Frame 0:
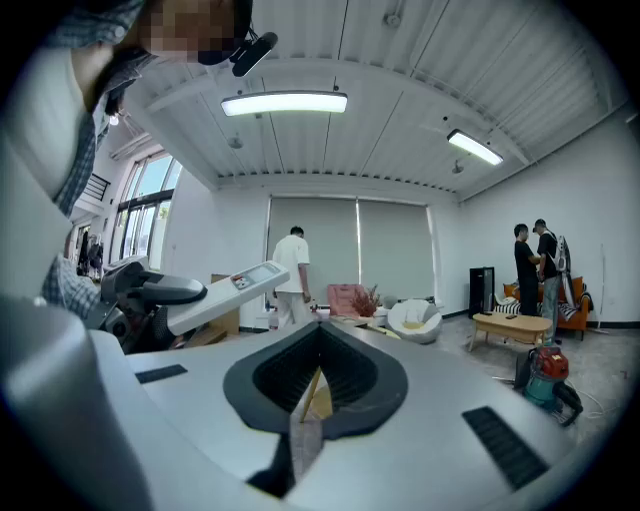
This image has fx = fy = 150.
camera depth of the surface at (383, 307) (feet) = 8.5
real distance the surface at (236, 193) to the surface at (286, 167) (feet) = 3.8
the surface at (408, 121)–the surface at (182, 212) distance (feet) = 14.3
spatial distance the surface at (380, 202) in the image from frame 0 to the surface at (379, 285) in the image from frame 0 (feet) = 5.7
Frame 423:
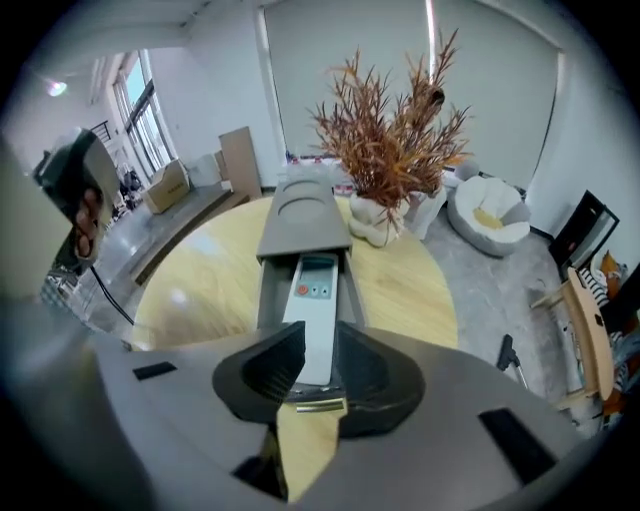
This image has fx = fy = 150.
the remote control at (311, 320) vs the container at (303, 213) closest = remote control
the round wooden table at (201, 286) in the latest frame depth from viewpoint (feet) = 0.8
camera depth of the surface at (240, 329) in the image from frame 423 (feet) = 0.6
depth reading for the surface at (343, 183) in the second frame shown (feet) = 5.3
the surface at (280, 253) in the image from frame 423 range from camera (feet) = 0.6
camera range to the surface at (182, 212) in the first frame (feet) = 8.4
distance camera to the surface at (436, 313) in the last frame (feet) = 0.6
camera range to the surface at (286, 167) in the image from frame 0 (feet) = 8.3
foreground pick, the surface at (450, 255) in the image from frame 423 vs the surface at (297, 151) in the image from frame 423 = surface at (450, 255) in the image from frame 423
